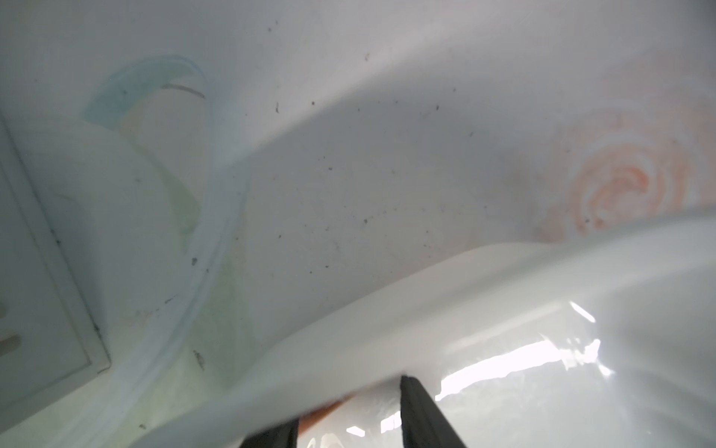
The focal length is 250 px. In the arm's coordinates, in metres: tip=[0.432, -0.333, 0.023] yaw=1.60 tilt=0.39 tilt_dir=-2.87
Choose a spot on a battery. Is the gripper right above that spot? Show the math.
Battery: at (325, 411)
Spot straight below the gripper: (351, 380)
Gap right in the image ≈ -0.010 m
Gap up in the image ≈ -0.012 m
Image right, in the arm's axes = (cos(yaw), sin(yaw)) = (cos(1.60), sin(1.60)) = (-0.029, 1.000)
Image up, in the arm's axes = (-sin(yaw), cos(yaw)) = (-1.000, -0.029)
Move = gap right * image right + gap up * image up = -0.010 * (-0.029, 1.000) + (-0.012) * (-1.000, -0.029) = (0.012, -0.010) m
New position = tip + move = (0.432, -0.333) + (0.012, -0.010) = (0.444, -0.343) m
Length of the move = sqrt(0.012^2 + (-0.010)^2) = 0.016 m
Lined up (within 0.02 m)? 0.016 < 0.02, so yes
